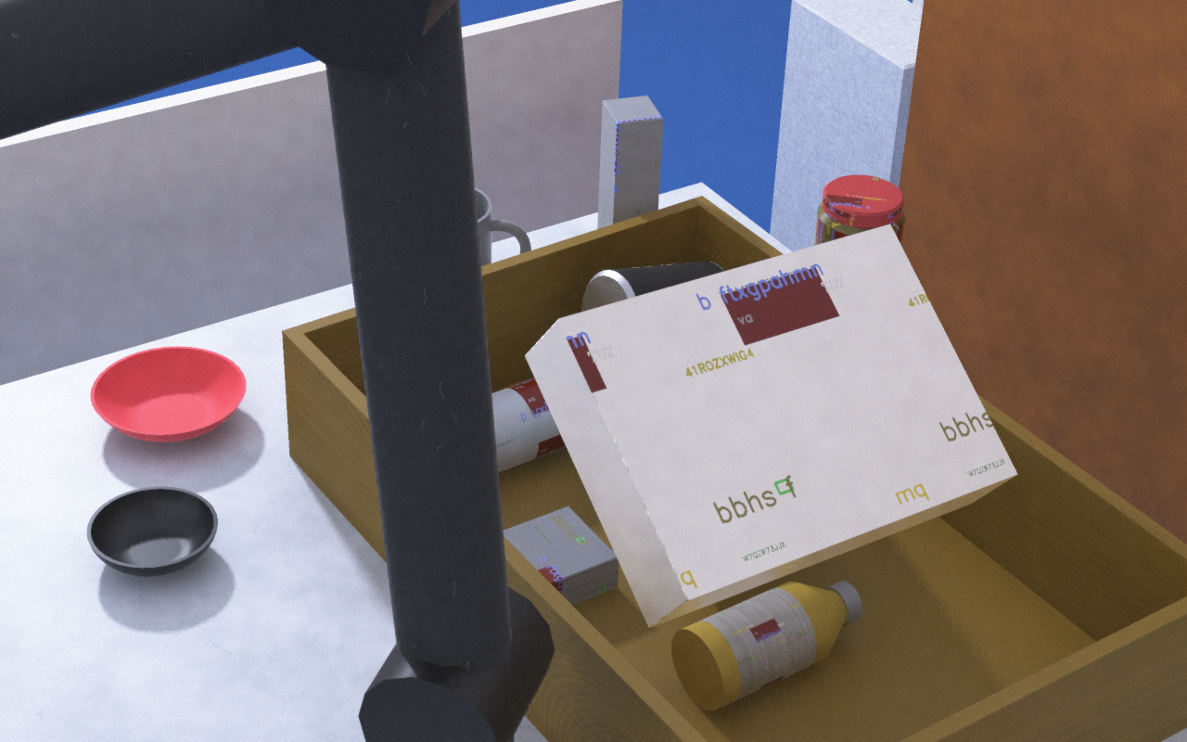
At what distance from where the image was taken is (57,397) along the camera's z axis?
1724 mm

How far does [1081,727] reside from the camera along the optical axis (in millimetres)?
1359

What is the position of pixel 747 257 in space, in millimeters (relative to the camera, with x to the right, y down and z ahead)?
(128, -94, 1740)

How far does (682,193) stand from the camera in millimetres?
2035

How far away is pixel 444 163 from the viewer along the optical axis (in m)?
1.03

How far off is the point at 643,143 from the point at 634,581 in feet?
1.64

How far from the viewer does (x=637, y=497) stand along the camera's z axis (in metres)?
1.35

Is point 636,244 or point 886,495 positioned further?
point 636,244

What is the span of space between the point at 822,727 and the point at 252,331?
652mm

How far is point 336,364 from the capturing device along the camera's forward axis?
1633 mm

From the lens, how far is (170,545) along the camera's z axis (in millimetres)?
1567

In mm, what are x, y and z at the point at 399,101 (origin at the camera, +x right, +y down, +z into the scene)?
(-93, -129, 1002)

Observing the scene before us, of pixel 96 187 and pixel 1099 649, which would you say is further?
pixel 96 187

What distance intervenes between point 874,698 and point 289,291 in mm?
842

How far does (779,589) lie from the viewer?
57.61 inches

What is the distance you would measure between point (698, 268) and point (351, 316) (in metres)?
0.29

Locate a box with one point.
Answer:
[567, 554]
